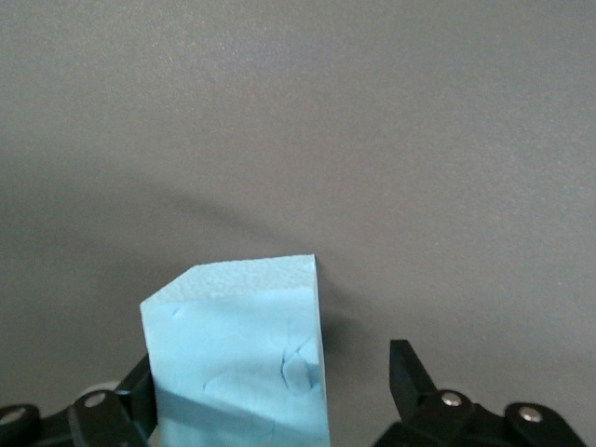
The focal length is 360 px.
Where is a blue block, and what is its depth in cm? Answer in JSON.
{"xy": [235, 346], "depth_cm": 11.8}
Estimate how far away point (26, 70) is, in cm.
16.4
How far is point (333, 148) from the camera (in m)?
0.167
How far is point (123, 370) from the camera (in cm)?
17.9
